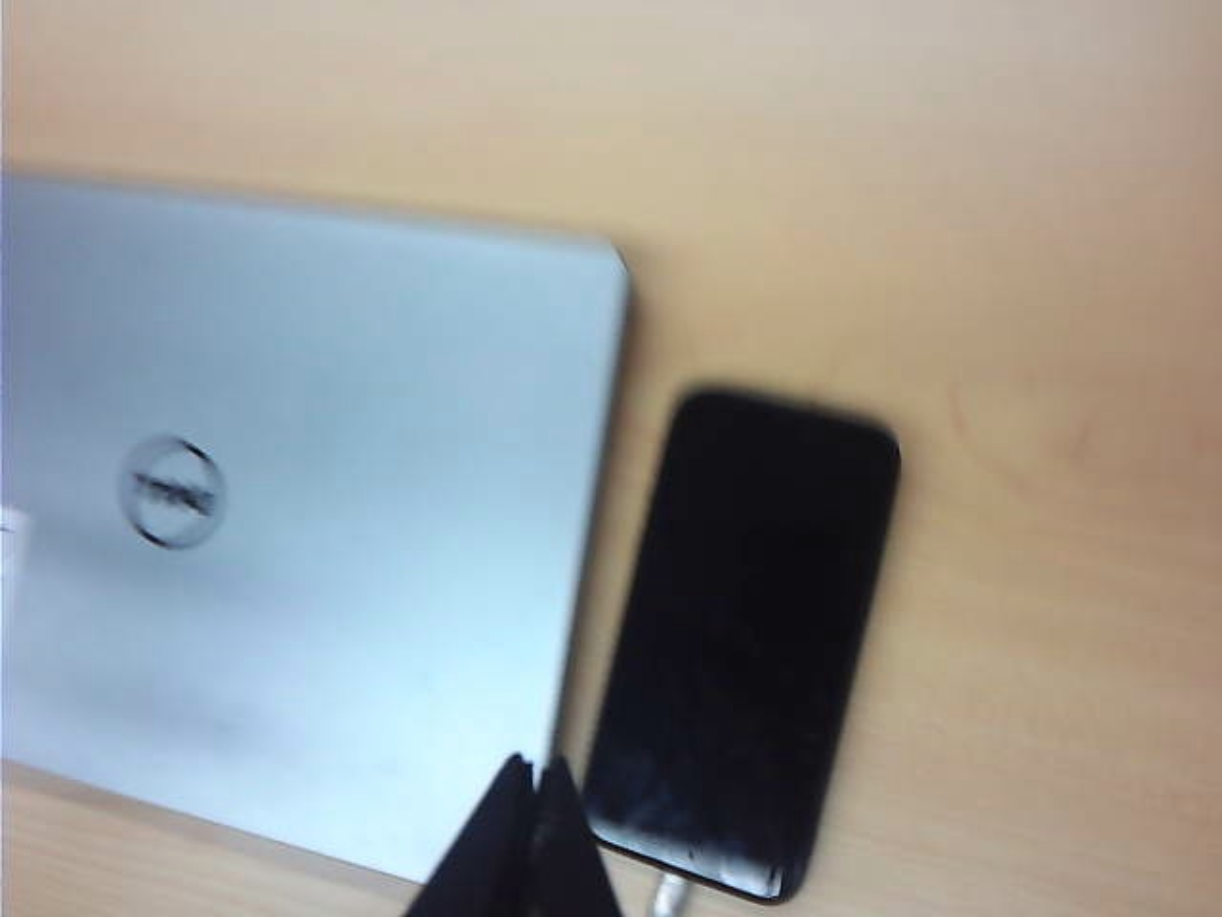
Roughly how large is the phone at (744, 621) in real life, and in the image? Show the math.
True size ~ 16.2 cm
Edge pixels: (683, 874), (796, 408)
Size in the image = sqrt((796 - 683)**2 + (874 - 408)**2) = 480 px
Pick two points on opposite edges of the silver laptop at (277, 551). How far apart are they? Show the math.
True size ~ 22.7 cm
Edge pixels: (244, 830), (318, 213)
Size in the image = sqrt((318 - 244)**2 + (830 - 213)**2) = 621 px
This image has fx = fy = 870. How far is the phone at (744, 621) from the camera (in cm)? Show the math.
Distance = focal length * true size / size in the image = 870 * 16.2 / 480 = 29.4 cm
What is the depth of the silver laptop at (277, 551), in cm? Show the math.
Distance = focal length * true size / size in the image = 870 * 22.7 / 621 = 31.8 cm
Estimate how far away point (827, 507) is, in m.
0.292
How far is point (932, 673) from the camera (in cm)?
29.3
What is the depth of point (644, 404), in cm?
31.8
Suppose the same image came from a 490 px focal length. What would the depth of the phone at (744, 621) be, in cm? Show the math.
Distance = focal length * true size / size in the image = 490 * 16.2 / 480 = 16.5 cm
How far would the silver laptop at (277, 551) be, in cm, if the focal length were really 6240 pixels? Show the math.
Distance = focal length * true size / size in the image = 6240 * 22.7 / 621 = 228.1 cm
